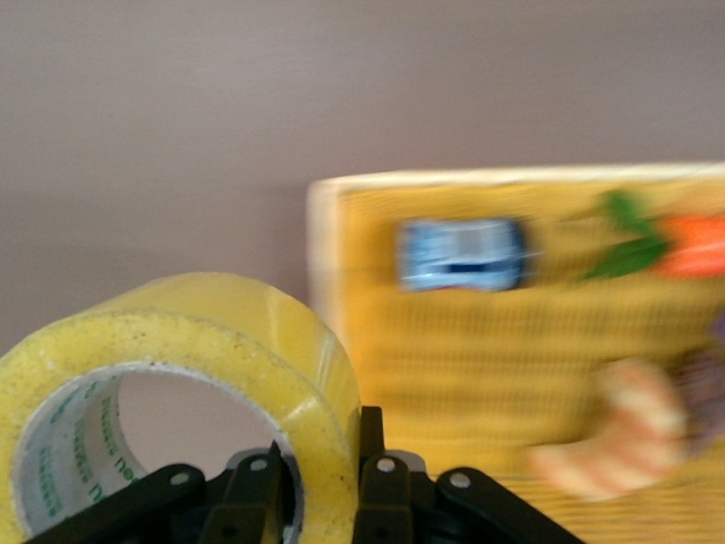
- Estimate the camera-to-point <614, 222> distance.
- 29.6 cm.
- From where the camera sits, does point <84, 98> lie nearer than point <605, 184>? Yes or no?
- No.
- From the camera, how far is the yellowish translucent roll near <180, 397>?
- 36.3 cm.
